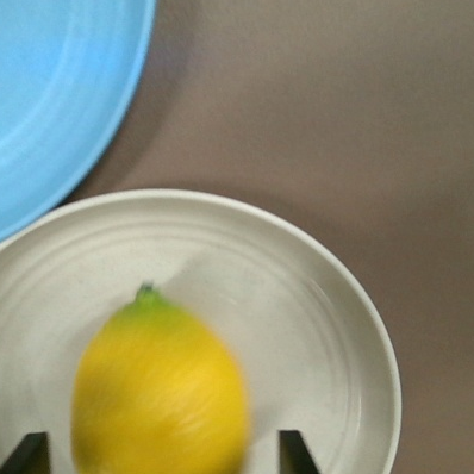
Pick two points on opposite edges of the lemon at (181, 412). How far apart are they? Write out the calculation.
True size ≈ 6.8 cm
Edges: (72, 412), (248, 412)
Size in the image = 248 - 72 = 176 px
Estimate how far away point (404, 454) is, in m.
0.226
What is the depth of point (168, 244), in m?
0.188
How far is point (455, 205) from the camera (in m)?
0.191
